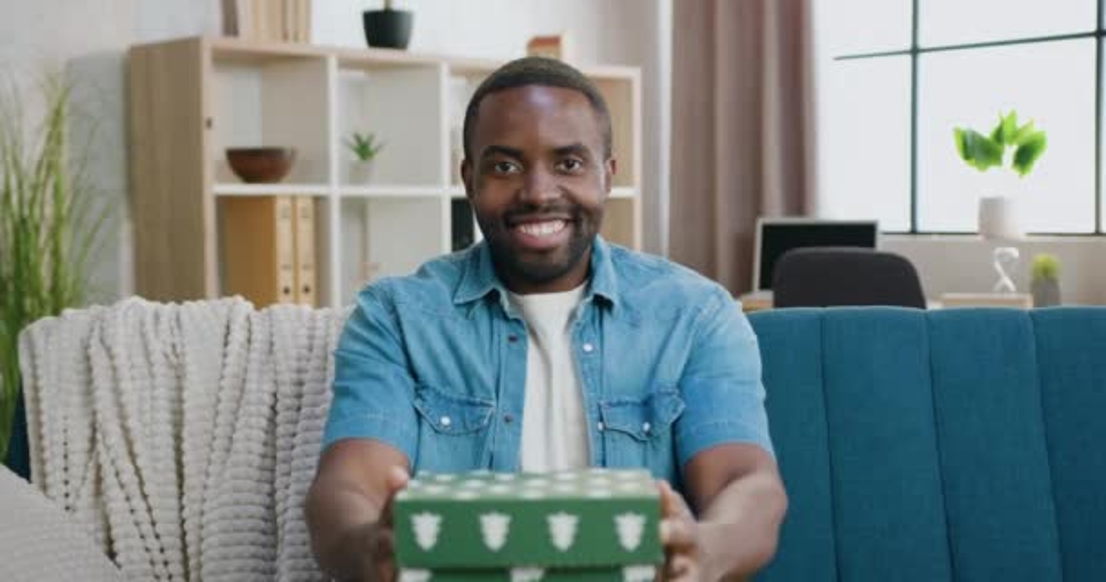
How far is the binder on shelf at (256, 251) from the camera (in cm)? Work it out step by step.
Edges: (253, 196), (258, 305)
True span ≈ 29.8 cm
Span in pixels = √((258 - 253)² + (305 - 196)²) = 109 px
Focal length ≈ 1610 px
Distance = focal length · true span / span in pixels = 1610 · 29.8 / 109 = 440.2 cm
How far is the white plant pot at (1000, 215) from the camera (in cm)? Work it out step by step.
Edges: (977, 219), (1020, 219)
True span ≈ 13.7 cm
Span in pixels = 1020 - 977 = 43 px
Distance = focal length · true span / span in pixels = 1610 · 13.7 / 43 = 513.0 cm
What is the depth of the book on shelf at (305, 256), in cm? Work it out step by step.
Edges: (304, 196), (306, 304)
True span ≈ 29.3 cm
Span in pixels = √((306 - 304)² + (304 - 196)²) = 108 px
Distance = focal length · true span / span in pixels = 1610 · 29.3 / 108 = 436.8 cm
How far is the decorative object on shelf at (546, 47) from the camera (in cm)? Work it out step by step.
Edges: (526, 42), (572, 50)
True span ≈ 14.8 cm
Span in pixels = √((572 - 526)² + (50 - 42)²) = 47 px
Distance = focal length · true span / span in pixels = 1610 · 14.8 / 47 = 507.0 cm
